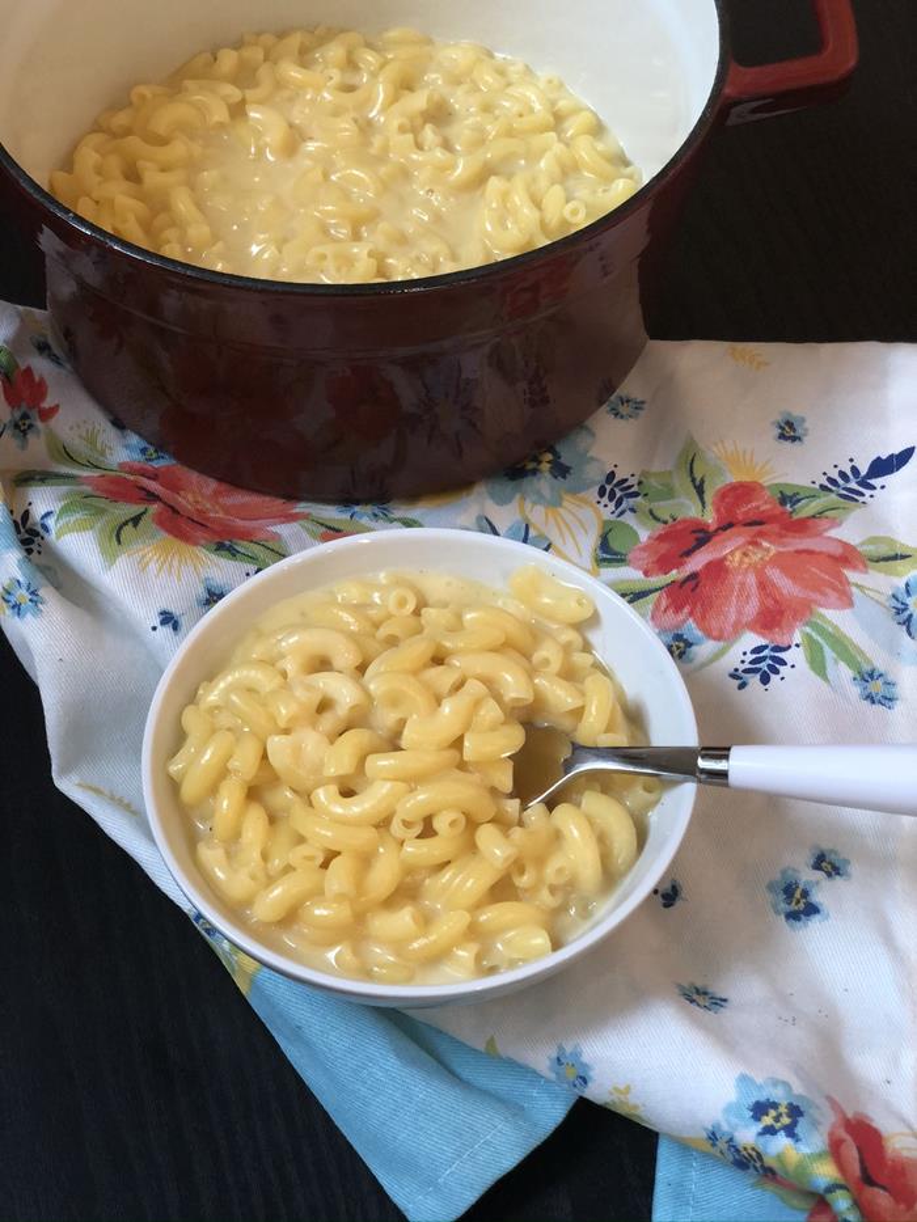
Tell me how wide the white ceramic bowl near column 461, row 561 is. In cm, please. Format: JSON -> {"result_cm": 14.8}
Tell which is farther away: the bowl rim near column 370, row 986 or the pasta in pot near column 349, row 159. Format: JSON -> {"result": "pasta in pot"}
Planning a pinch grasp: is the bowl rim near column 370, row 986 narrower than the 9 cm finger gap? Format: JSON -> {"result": false}
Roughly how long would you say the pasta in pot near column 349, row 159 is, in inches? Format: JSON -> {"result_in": 7.0}
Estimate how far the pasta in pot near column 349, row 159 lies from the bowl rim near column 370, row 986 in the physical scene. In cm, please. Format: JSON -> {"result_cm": 27.0}
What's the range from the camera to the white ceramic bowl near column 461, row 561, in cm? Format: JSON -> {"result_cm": 58.8}
